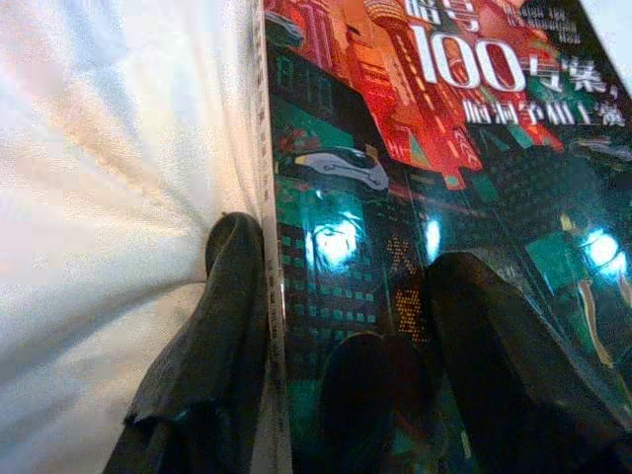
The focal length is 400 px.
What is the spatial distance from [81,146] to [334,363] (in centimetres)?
7.4

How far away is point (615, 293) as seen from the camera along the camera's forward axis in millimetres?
113

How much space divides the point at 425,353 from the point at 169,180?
75 millimetres

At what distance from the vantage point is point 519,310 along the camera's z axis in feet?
0.226

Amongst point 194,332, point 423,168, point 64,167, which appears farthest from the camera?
point 423,168

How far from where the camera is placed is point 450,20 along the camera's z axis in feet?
0.454

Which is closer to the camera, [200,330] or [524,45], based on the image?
[200,330]

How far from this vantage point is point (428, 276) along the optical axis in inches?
3.71

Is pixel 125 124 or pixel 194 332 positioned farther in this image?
pixel 125 124

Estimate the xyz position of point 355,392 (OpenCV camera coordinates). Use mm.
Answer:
(7, 31, 82)

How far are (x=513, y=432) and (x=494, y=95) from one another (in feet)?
0.356

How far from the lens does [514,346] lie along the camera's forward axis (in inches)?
2.53

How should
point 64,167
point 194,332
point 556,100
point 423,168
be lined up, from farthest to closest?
1. point 556,100
2. point 423,168
3. point 64,167
4. point 194,332

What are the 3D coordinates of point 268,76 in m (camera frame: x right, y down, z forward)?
(-0.014, -0.043, 0.106)

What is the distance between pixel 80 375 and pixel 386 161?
86mm

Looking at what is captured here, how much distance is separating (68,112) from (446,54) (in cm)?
11.2

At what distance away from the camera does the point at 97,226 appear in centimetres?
9.0

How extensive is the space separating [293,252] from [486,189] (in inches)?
2.54

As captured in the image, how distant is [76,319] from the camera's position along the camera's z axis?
7.9cm

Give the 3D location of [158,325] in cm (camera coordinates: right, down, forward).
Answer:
(-3.6, 1.9, 9.0)

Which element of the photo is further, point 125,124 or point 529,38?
point 529,38

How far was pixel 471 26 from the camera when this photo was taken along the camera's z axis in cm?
14.0

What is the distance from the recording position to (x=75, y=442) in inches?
2.92
